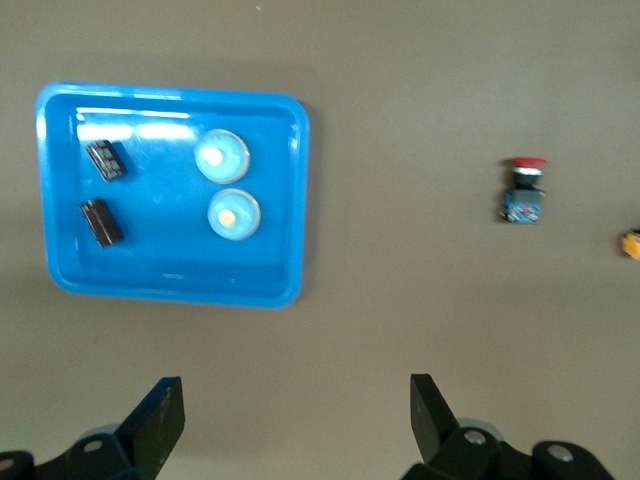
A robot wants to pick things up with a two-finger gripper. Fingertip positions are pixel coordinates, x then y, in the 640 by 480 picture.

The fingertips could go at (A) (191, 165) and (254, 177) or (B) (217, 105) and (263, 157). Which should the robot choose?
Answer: A

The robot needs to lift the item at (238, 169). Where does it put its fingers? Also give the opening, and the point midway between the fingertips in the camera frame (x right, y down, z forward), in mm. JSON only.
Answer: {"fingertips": [[199, 135], [251, 179]], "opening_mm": 83, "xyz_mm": [-120, -104, 478]}

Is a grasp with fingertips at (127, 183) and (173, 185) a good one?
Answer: No

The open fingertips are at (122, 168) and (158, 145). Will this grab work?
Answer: No

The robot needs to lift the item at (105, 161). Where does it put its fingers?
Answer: [[97, 128], [129, 191]]

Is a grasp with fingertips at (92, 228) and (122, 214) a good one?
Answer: Yes

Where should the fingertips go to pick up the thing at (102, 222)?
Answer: [[95, 189], [116, 253]]

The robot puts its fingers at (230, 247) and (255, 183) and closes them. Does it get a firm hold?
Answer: Yes

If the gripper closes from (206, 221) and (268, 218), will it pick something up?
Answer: Yes

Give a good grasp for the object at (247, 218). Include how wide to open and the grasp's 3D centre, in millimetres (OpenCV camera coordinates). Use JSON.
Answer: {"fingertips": [[207, 197], [261, 235]], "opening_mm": 83, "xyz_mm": [-112, -32, 493]}

